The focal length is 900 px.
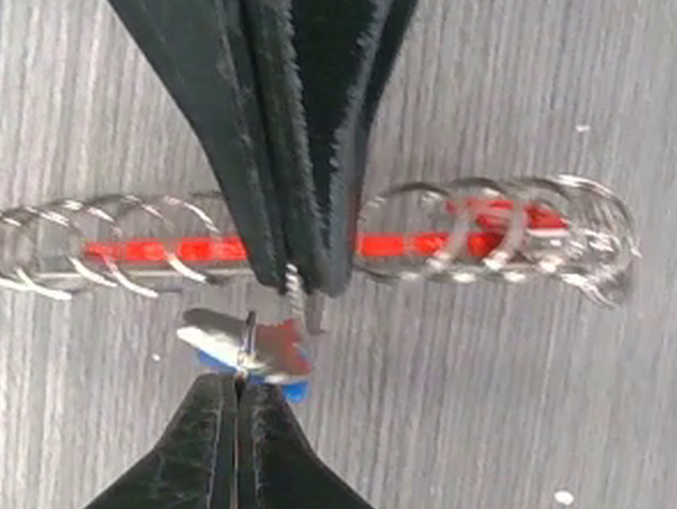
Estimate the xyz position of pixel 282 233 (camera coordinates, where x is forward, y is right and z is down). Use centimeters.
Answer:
(14.6, -0.9, -0.3)

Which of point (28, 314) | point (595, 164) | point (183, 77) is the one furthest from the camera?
point (595, 164)

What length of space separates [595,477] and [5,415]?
182 mm

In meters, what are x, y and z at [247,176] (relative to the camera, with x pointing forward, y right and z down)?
(0.132, -0.014, -0.011)

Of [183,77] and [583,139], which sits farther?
[583,139]

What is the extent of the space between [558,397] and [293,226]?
166 mm

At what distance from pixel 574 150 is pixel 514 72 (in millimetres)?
30

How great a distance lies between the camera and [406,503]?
0.279m

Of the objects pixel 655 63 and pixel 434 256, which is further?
pixel 655 63

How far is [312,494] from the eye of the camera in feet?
0.304

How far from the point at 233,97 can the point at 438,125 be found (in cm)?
15.6

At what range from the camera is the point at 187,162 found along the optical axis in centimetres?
26.0

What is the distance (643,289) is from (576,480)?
63mm

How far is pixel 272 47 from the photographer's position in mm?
114

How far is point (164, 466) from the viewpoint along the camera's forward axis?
0.099 metres

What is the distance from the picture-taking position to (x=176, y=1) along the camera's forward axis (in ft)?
0.353

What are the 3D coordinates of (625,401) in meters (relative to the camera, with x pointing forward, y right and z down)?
(0.286, 0.088, 0.046)

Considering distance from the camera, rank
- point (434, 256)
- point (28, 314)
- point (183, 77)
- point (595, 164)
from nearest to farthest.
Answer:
point (183, 77)
point (434, 256)
point (28, 314)
point (595, 164)

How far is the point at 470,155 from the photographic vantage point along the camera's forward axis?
0.890 feet

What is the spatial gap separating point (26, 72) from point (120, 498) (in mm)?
191

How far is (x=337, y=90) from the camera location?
11.7 centimetres

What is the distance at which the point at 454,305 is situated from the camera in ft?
0.902
